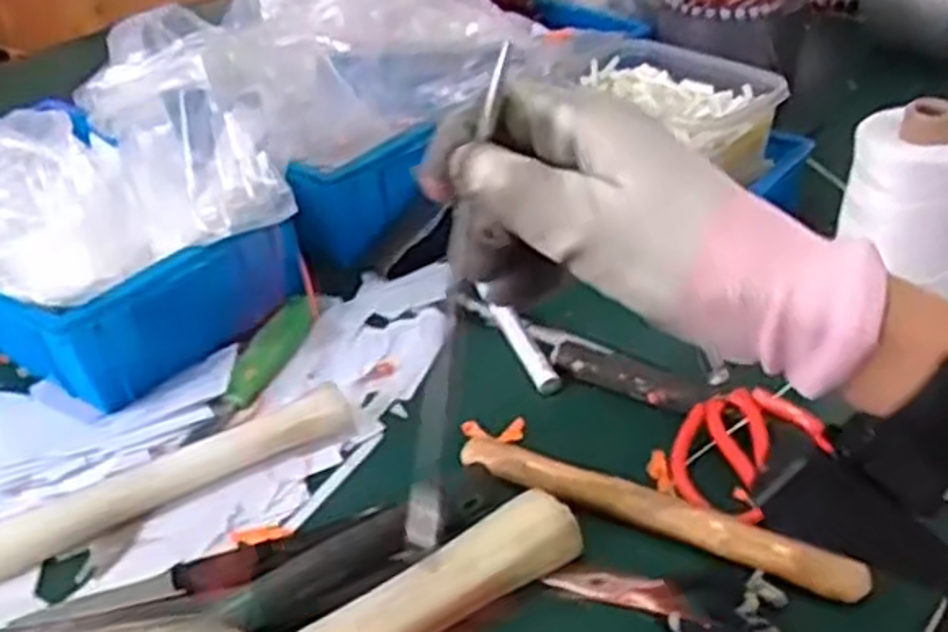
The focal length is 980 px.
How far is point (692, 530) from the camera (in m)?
0.551
